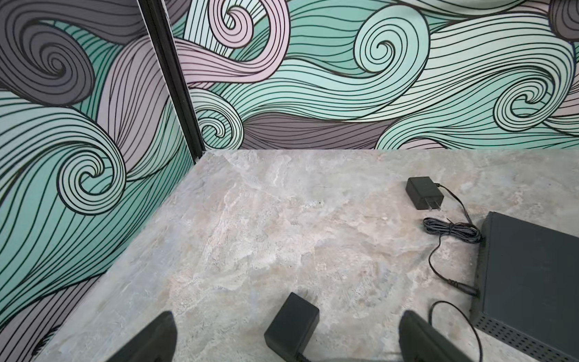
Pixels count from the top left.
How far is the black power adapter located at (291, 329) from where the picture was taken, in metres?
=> The camera is 0.22 m from the black power adapter located at (291, 329).
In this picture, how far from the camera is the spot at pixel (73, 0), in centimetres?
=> The spot at pixel (73, 0) sits about 33 cm away.
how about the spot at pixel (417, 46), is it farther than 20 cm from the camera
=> Yes.
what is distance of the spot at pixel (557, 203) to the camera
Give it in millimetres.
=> Roughly 363 mm.
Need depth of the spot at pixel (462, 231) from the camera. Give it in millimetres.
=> Estimated at 314 mm.
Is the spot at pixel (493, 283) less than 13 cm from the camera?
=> No.
